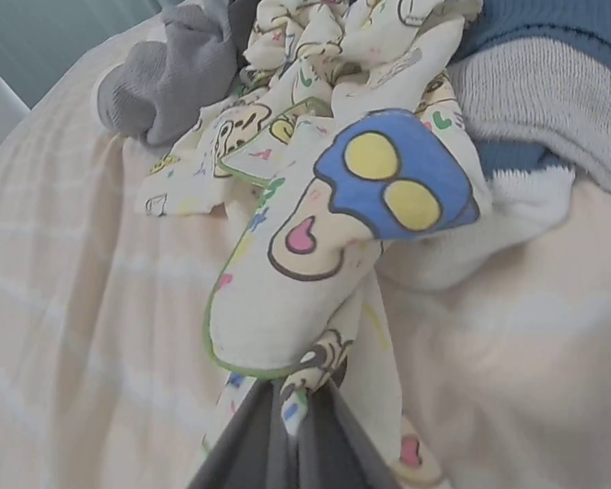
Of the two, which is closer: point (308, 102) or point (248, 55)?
point (308, 102)

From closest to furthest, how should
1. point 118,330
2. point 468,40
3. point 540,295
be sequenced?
point 540,295 → point 468,40 → point 118,330

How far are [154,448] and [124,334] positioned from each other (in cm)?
7.5

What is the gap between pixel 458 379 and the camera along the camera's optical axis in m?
0.128

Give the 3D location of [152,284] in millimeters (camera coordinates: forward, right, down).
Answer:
(219, -99, 28)

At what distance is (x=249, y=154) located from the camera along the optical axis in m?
0.167

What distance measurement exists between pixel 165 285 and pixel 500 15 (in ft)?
0.828

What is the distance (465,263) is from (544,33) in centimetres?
11.6

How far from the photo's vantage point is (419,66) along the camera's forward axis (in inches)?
4.99

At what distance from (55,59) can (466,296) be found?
2361 millimetres

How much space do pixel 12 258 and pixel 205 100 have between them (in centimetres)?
29.7

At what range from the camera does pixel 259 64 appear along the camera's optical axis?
9.24 inches

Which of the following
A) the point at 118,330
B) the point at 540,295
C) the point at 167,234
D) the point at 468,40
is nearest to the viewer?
the point at 540,295

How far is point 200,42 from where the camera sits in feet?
0.855

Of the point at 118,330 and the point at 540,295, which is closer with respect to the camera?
the point at 540,295

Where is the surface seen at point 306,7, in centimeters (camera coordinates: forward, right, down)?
(22.0, 0.2, -17.1)

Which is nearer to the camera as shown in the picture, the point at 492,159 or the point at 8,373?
the point at 492,159

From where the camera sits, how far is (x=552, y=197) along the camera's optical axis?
13.1 cm

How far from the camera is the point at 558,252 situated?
5.38 inches

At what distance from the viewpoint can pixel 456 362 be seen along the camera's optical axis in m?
0.132

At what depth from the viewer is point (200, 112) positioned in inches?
10.83

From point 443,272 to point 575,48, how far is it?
0.121 meters

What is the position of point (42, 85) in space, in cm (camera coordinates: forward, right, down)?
(179.0, -173.1, -99.3)
